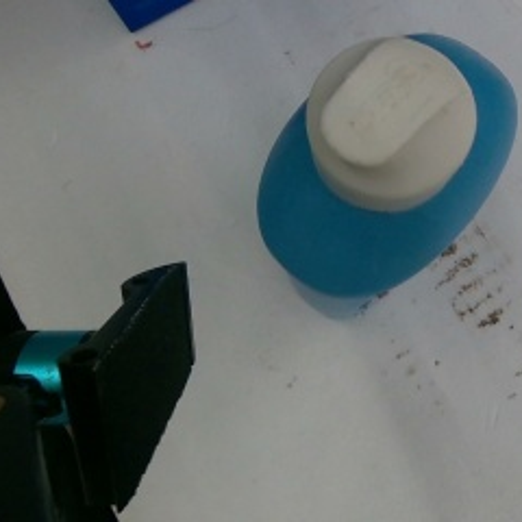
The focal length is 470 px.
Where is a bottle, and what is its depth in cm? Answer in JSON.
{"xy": [388, 157], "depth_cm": 8.2}
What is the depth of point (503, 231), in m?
0.275
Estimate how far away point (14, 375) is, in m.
0.068
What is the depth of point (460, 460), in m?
0.259
